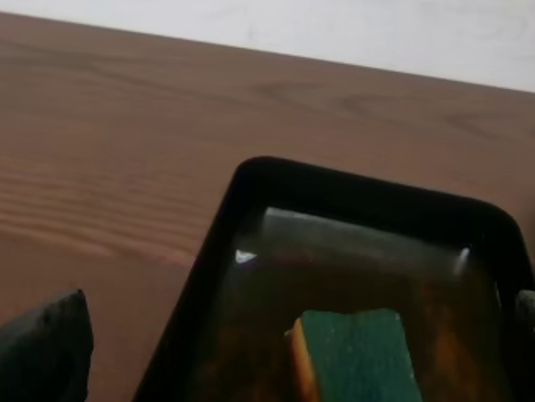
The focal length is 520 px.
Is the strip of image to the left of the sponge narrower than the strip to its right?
no

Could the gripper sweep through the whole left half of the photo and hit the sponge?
no

